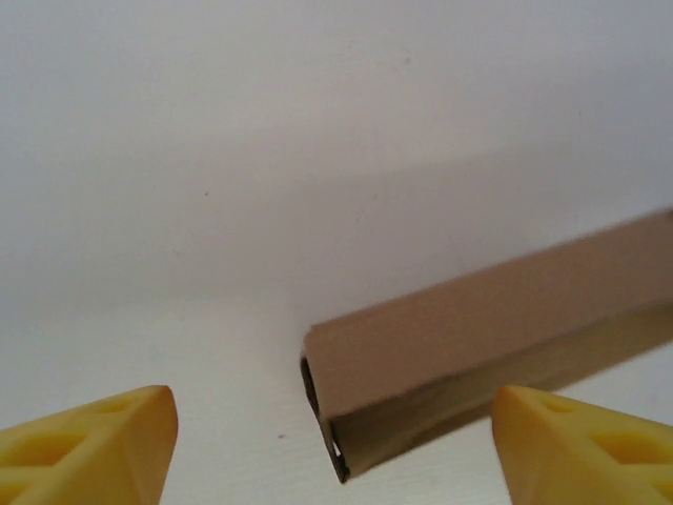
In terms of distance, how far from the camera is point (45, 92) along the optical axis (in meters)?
0.25

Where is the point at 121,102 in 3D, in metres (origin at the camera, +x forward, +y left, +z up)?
(0.250, 0.129, 0.092)

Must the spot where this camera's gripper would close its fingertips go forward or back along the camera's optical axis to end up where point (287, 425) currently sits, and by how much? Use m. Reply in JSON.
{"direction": "forward", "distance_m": 0.124}

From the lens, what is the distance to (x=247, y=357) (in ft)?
0.73

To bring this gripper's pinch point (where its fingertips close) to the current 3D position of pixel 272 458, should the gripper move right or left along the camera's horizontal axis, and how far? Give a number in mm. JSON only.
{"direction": "left", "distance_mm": 33}

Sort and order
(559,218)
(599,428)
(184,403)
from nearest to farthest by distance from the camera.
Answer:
(599,428), (184,403), (559,218)

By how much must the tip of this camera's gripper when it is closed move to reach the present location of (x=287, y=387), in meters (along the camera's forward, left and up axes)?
(0.128, 0.026, -0.038)

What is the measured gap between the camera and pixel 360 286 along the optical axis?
0.24m

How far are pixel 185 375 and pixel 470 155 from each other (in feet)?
0.69

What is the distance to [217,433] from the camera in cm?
21.4

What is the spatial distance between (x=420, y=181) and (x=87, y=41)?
226mm

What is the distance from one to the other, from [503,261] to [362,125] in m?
0.12

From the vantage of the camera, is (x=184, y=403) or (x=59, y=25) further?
(x=59, y=25)

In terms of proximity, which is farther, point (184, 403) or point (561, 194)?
point (561, 194)

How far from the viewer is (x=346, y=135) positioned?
25.5 centimetres

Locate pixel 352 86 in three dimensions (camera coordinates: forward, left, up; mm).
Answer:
(263, -13, 106)

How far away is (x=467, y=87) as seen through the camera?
26.8cm

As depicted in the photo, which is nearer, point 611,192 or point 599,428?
point 599,428

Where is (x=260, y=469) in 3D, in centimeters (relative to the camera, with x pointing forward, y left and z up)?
(21.2, 3.8, -11.2)

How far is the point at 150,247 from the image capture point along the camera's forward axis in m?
0.23

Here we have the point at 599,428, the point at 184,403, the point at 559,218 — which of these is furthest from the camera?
the point at 559,218

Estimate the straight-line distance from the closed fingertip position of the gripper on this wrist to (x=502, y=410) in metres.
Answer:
0.04

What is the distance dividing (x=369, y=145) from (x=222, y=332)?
14.1 centimetres

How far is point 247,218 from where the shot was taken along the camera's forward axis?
24.0cm

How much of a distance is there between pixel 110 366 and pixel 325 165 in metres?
0.16

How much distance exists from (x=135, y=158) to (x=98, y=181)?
0.03 m

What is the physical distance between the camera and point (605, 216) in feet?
0.84
